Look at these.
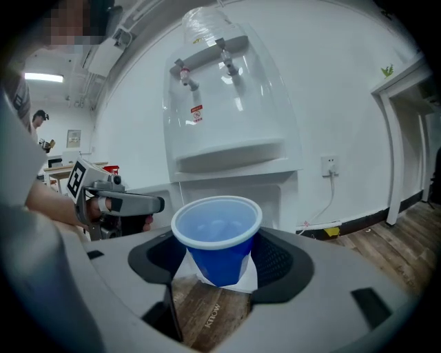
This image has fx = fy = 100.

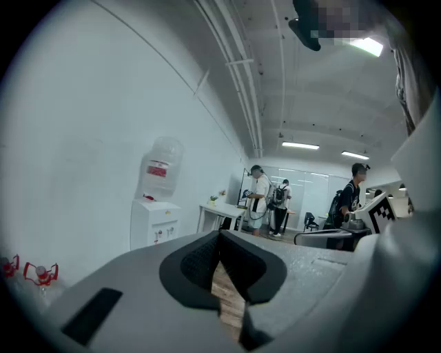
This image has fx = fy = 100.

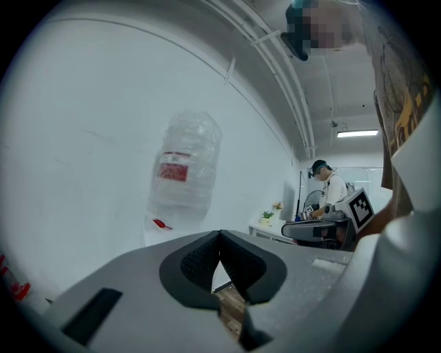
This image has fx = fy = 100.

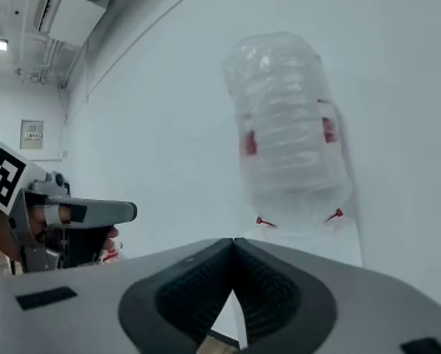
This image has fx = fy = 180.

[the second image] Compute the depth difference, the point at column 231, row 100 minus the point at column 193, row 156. Close to 0.808 m.
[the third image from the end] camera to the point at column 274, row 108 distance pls Depth: 2.807 m.
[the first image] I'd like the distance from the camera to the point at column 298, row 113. Close to 0.348 m.
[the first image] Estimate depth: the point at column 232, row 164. 0.181 m.
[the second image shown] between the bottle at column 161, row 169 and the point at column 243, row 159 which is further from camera That would be the point at column 243, row 159.
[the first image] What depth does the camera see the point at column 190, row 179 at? The depth is 0.227 m.
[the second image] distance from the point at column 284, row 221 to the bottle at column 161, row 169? My estimate is 4.087 m.
